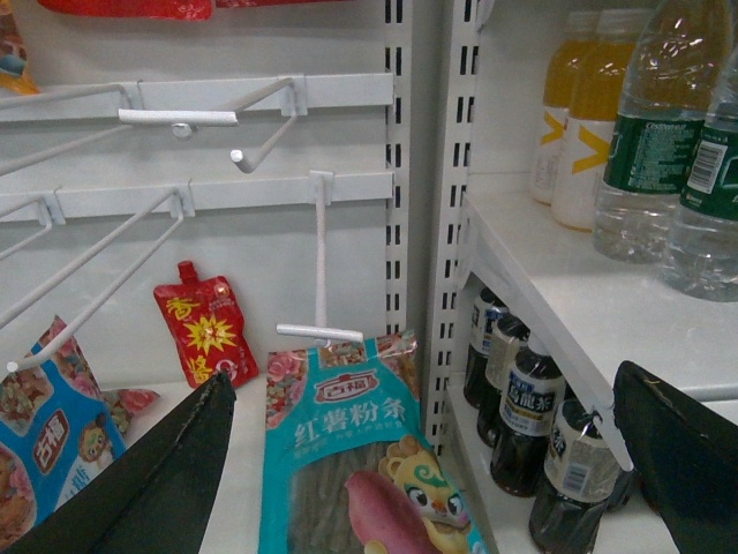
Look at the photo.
[request] Judge whether the teal noodle packet at column 345, row 463 lies more than 28 in away from the camera. Yes or no?
[reply] no
[request] depth of the red pouch at column 205, row 326
Answer in a sentence.
[reply] The camera sees the red pouch at column 205, row 326 at a depth of 22.3 in.
[request] What margin of depth does the surface at column 231, row 199 have over the surface at column 625, row 260? Answer in a sentence.
[reply] Along the optical axis, the surface at column 231, row 199 lies beyond the surface at column 625, row 260 by 3.8 in.
[request] Give me the range from the camera to the surface at column 484, row 458. Answer in a sentence.
[reply] The distance from the camera to the surface at column 484, row 458 is 22.5 in.
[request] What's the range from the camera to the surface at column 423, row 376? Answer in a sentence.
[reply] Along the camera's viewing axis, the surface at column 423, row 376 is 28.0 in out.
[request] What's the depth to the surface at column 439, row 403? Answer in a sentence.
[reply] The distance between the camera and the surface at column 439, row 403 comes out to 28.1 in.
[request] How far away does the surface at column 231, row 472 sit from the point where this was shot? Answer in a sentence.
[reply] The image puts the surface at column 231, row 472 at a depth of 19.4 in.
